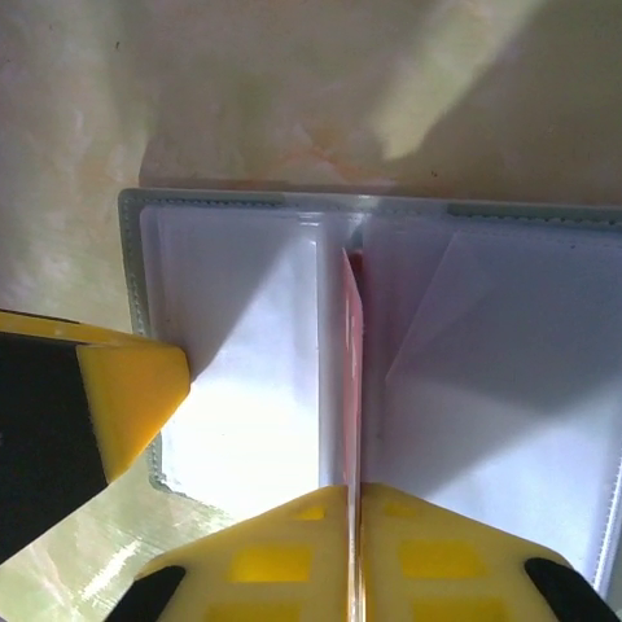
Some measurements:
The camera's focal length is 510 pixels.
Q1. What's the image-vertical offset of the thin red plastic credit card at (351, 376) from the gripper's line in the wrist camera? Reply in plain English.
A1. About 0.4 cm up.

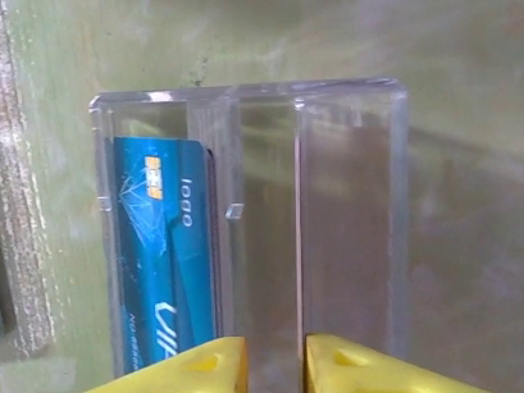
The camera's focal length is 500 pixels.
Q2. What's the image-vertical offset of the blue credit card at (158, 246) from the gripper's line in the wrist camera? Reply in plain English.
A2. About 0.2 cm up.

